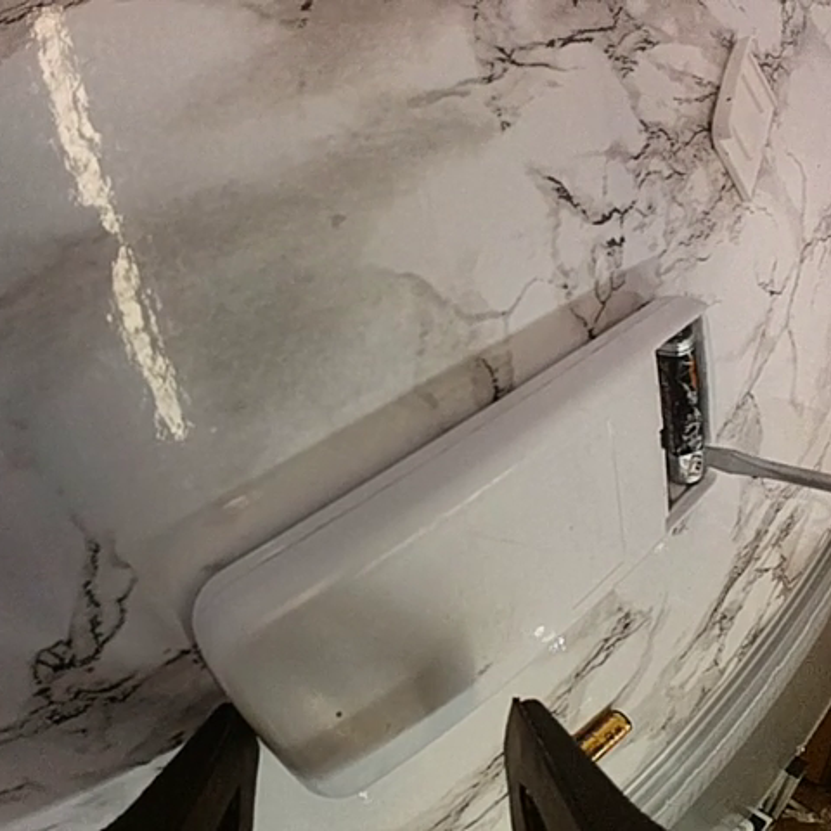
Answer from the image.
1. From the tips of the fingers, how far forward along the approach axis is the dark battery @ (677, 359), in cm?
5.7 centimetres
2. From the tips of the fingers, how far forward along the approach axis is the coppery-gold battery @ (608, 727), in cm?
5.1 centimetres
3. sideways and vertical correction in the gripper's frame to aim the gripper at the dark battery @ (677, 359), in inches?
2.8 inches right, 2.0 inches up
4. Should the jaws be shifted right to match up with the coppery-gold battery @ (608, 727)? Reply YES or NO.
YES
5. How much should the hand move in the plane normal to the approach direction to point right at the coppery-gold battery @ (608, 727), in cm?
7.8 centimetres right, 7.6 centimetres down
